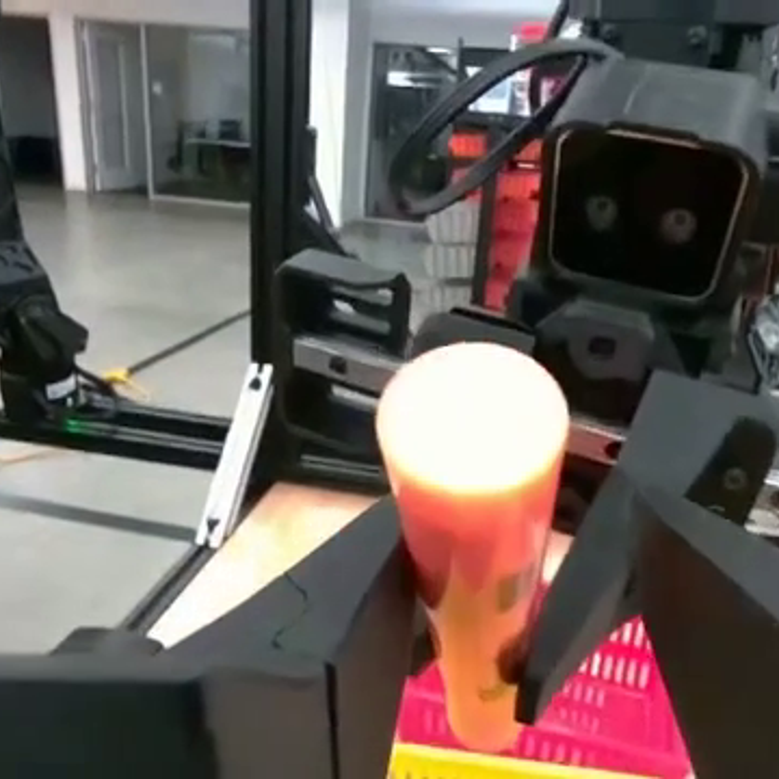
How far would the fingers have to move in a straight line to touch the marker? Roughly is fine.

4 centimeters

